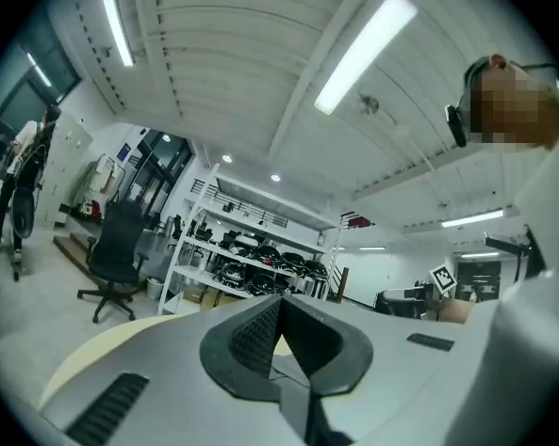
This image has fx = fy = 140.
Distance of the point at (341, 154) relative to the point at (273, 115)?
(A) 2.15 meters (B) 3.95 meters (C) 1.17 meters (D) 7.27 meters
=> (C)
the point at (341, 154) further than 3 meters from cam
(A) No (B) Yes
=> (A)
If I'm looking through this camera, how far away is the point at (354, 183)?
(A) 1.30 meters (B) 0.70 meters (C) 2.40 meters
=> (C)
The point at (270, 123) or the point at (179, 302), farther from camera?
(A) the point at (179, 302) (B) the point at (270, 123)
=> (B)
